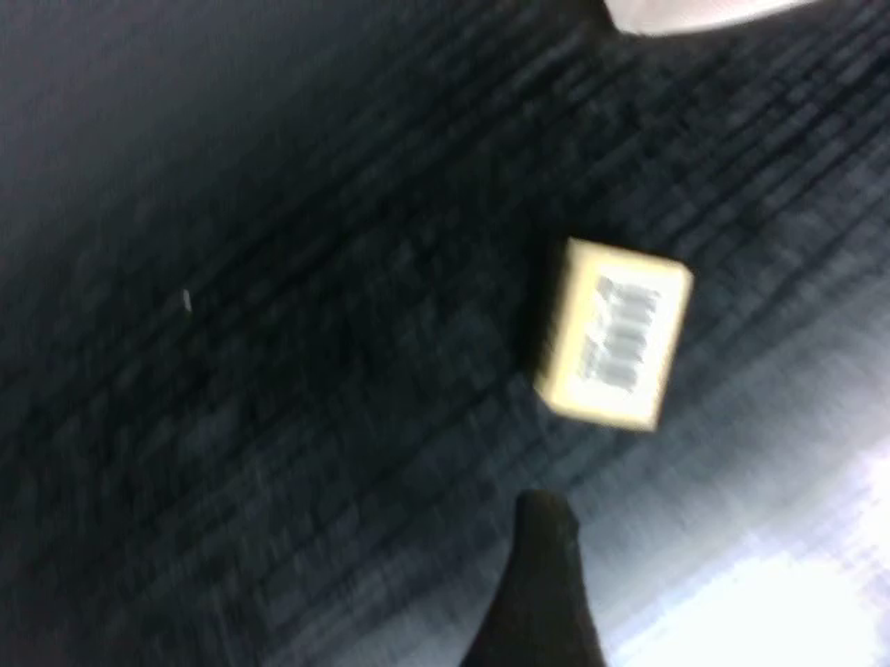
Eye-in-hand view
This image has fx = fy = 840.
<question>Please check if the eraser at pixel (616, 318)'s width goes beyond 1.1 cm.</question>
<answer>Yes.</answer>
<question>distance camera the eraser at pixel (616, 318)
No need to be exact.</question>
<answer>I'd say 17 cm.</answer>
